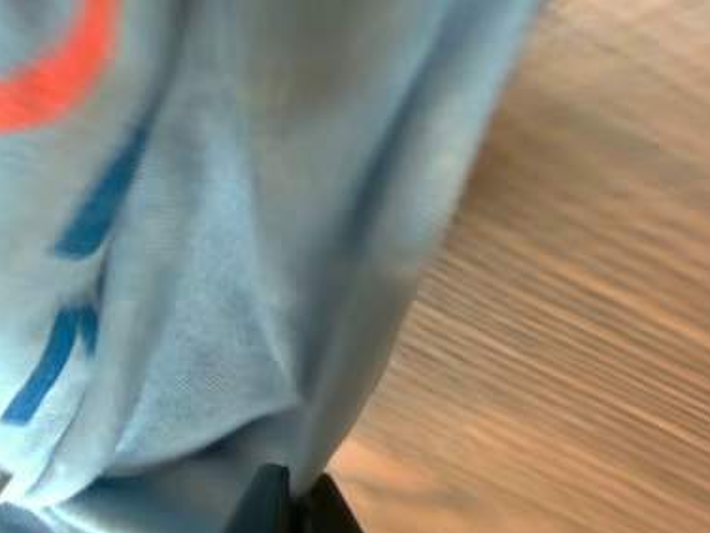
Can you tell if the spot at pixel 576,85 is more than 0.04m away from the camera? Yes.
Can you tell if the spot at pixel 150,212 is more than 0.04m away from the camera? Yes.
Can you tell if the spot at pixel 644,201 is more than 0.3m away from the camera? No.
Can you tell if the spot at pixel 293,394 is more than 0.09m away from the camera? Yes.
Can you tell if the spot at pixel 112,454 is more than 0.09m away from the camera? Yes.
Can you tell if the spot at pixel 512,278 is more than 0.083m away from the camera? Yes.
